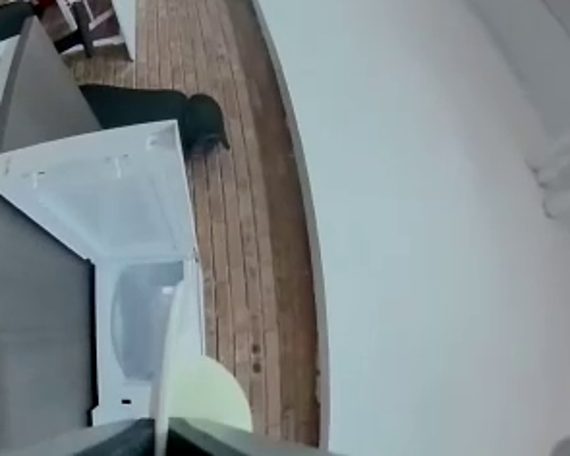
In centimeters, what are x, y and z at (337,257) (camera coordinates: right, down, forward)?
(19.1, 10.6, 112.0)

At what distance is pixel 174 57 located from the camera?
1.45 meters

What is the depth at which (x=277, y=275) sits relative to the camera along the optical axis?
46.32 inches

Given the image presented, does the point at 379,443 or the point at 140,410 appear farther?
the point at 379,443

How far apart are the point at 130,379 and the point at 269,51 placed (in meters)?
1.60

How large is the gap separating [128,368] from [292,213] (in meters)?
0.90

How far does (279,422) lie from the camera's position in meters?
1.01

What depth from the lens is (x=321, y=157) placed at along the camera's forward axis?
124.1 cm

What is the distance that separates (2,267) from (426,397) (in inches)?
53.65

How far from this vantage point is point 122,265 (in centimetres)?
59.7

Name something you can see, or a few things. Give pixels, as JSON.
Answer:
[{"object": "plate", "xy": [165, 370]}]

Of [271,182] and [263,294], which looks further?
[271,182]

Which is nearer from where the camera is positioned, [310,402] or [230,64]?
[310,402]

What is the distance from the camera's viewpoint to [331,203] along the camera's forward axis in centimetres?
118.3

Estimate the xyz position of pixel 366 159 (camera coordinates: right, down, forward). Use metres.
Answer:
(0.339, -0.281, 1.292)

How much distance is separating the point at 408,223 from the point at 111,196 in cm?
115.3

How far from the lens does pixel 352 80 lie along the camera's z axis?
1.44 m

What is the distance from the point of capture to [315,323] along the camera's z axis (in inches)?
45.46
